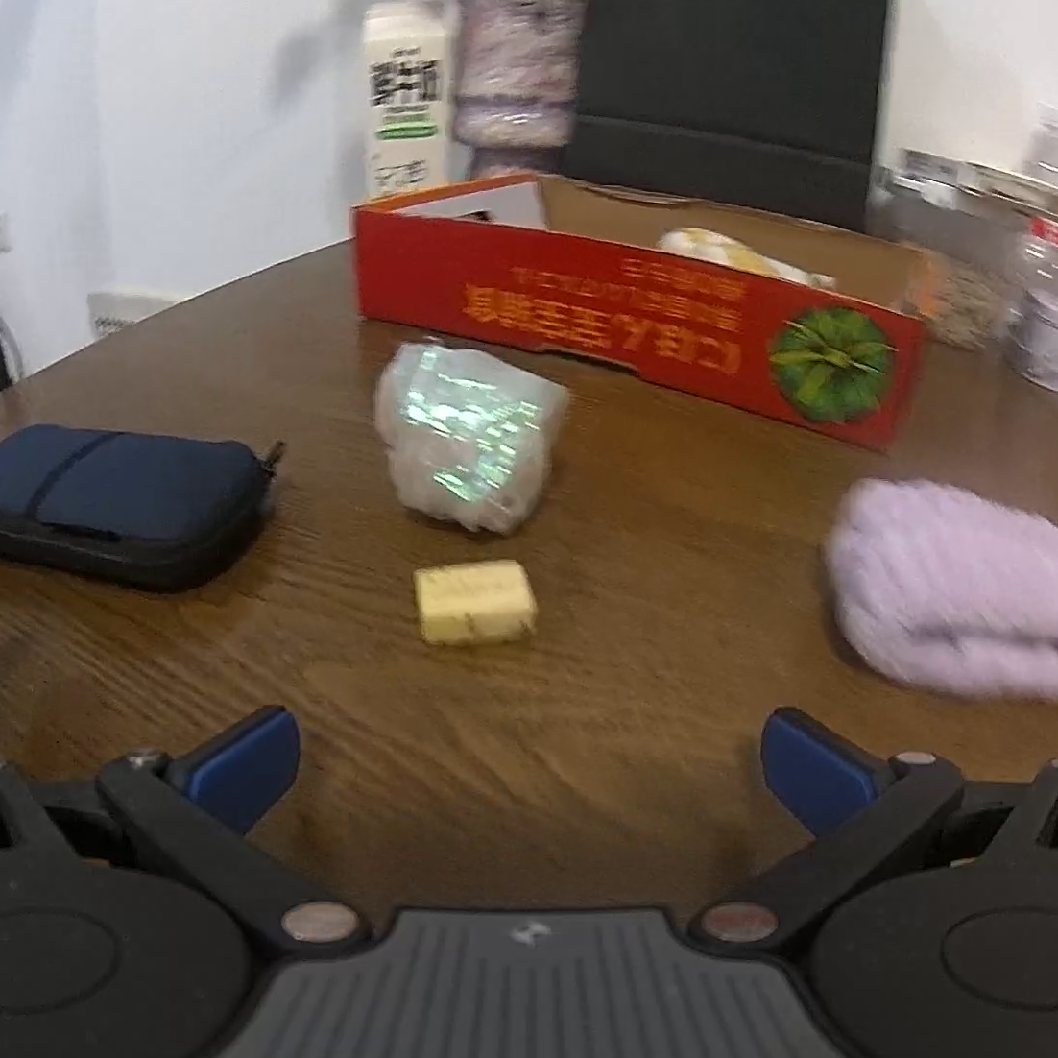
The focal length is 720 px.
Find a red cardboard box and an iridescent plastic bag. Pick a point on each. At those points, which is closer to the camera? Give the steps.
Red cardboard box: at (528, 261), depth ≈ 35.0 cm
Iridescent plastic bag: at (469, 426), depth ≈ 21.0 cm
Comparison: 21.0 < 35.0
Closer: iridescent plastic bag
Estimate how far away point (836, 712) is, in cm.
18.3
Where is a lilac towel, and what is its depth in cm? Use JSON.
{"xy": [960, 590], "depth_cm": 17.1}
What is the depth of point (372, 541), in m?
0.240
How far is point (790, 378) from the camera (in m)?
0.315
